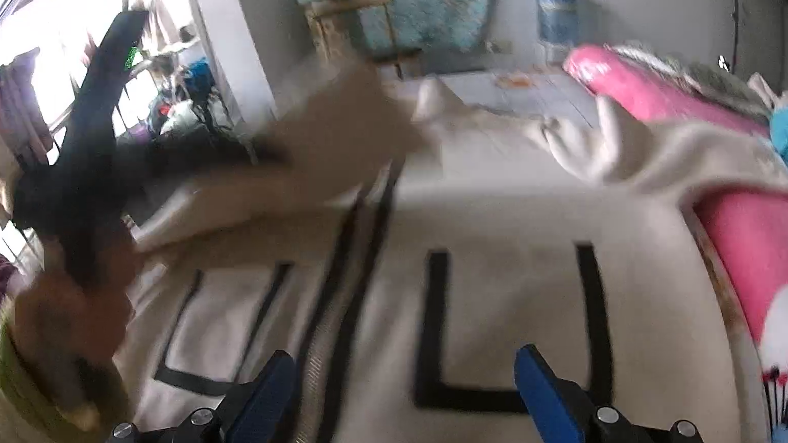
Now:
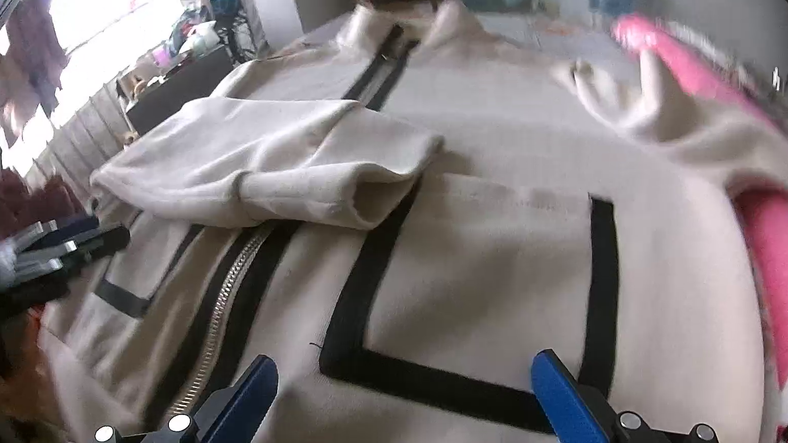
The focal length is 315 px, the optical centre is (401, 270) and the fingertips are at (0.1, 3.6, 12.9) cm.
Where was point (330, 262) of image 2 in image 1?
[398, 325]
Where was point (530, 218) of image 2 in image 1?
[532, 271]
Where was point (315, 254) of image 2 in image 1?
[384, 321]
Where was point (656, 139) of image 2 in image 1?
[619, 178]
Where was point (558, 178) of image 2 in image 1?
[547, 234]
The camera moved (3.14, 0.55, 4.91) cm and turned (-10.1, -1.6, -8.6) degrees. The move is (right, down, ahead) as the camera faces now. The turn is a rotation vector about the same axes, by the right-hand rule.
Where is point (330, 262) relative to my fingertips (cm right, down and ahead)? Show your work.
Same point in image 1: (398, 325)
Lens distortion: small
Corrected for the turn = (398, 325) rotated by (10.1, 1.6, 8.6) degrees = (403, 269)
Shift in x = 403 - 330 = 73 px
Pixels from centre = 403 - 401 = 2 px
Depth = (focal length × move right - pixels from centre × move ahead) / shift = (315 × 3.14 - 2 × 4.91) / 73 = (989.1 - 9.82) / 73 = 979.28 / 73 = 13.4 cm
Right of the camera = (x - centre x) × depth / focal length = (330 - 401) × 13.4 / 315 = -3.0 cm
Down from the camera = (y - centre y) × depth / focal length = (262 - 270) × 13.4 / 315 = -0.3 cm
Offset = (right, down, depth) - fingertips = (-3.0, -0.3, 13.4) - (0.1, 3.6, 12.9) = (-3.1, -3.9, 0.5) cm
Between the fingers? no
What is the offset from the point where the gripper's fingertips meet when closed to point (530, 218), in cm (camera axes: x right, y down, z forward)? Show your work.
Same point in image 1: (532, 271)
Lens distortion: too large to triangulate
Depth by eye ≈ 14.5 cm
Right of the camera ≈ 6.4 cm
Down from the camera ≈ -2.6 cm
Offset = (right, down, depth) - fingertips = (6.4, -2.6, 14.5) - (0.1, 3.6, 12.9) = (6.3, -6.2, 1.6) cm
Between the fingers? no
